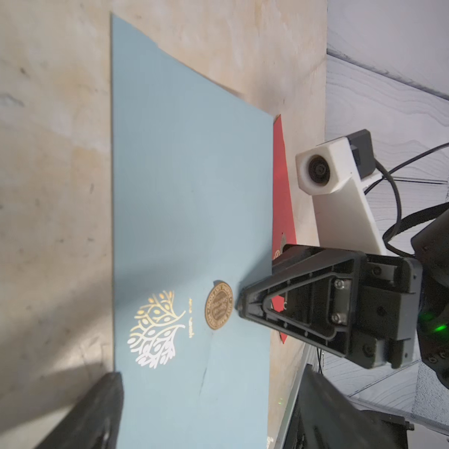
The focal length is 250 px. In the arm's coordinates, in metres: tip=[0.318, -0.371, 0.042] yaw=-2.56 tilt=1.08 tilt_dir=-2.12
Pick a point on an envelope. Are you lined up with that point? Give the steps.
Envelope: pixel (188, 195)
Going straight down, the gripper lands at: (158, 362)
Error right in the picture: about 0.019 m
Error up in the picture: about 0.067 m
Picture right, in the arm's axes = (cos(yaw), sin(yaw)) = (cos(-2.56), sin(-2.56)) = (-0.836, -0.549)
Picture up, in the arm's axes = (-sin(yaw), cos(yaw)) = (0.549, -0.836)
Move = error right * picture right + error up * picture up = 0.019 * (-0.836, -0.549) + 0.067 * (0.549, -0.836) = (0.021, -0.066) m
Target = tip + move = (0.318, -0.371) + (0.021, -0.066) = (0.339, -0.437) m
Distance to move = sqrt(0.021^2 + (-0.066)^2) = 0.069 m
Lined up (within 0.02 m)? 0.069 >= 0.02, so no
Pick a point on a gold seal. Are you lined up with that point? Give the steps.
Gold seal: pixel (218, 311)
Going straight down, the gripper lands at: (158, 362)
Error right in the picture: about 0.040 m
Error up in the picture: about 0.010 m
Picture right, in the arm's axes = (cos(yaw), sin(yaw)) = (cos(-2.56), sin(-2.56)) = (-0.836, -0.549)
Picture up, in the arm's axes = (-sin(yaw), cos(yaw)) = (0.549, -0.836)
Move = error right * picture right + error up * picture up = 0.040 * (-0.836, -0.549) + 0.010 * (0.549, -0.836) = (-0.028, -0.030) m
Target = tip + move = (0.318, -0.371) + (-0.028, -0.030) = (0.290, -0.401) m
Distance to move = sqrt((-0.028)^2 + (-0.030)^2) = 0.041 m
Lined up (within 0.02 m)? 0.041 >= 0.02, so no
